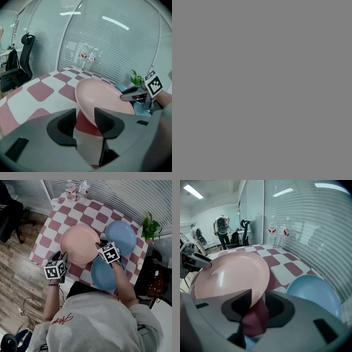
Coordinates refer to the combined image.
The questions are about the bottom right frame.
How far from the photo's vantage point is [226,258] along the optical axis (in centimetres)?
19.8

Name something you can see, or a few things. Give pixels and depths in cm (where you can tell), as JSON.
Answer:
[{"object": "person", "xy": [221, 227]}, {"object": "pink plate", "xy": [231, 277], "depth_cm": 14.8}]

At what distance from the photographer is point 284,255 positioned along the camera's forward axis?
0.311m

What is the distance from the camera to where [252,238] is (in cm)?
112.4

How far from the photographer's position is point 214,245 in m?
2.158

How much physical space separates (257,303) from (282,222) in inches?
21.09

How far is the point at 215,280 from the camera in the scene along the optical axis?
124 mm

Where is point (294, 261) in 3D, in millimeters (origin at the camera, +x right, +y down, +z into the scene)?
(156, -23, 267)

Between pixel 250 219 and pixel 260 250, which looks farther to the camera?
pixel 250 219

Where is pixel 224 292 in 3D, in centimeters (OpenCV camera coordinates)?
(-11.5, 7.7, 10.8)

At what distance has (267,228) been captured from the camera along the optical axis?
0.515 metres

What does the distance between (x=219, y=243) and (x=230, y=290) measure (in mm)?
3969

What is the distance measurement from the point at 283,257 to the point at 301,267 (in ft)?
0.368

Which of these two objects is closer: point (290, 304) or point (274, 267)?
point (290, 304)

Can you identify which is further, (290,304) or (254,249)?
(254,249)

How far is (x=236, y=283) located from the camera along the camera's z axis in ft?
0.446

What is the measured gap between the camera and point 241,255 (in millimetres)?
229

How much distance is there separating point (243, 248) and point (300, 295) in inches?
16.32
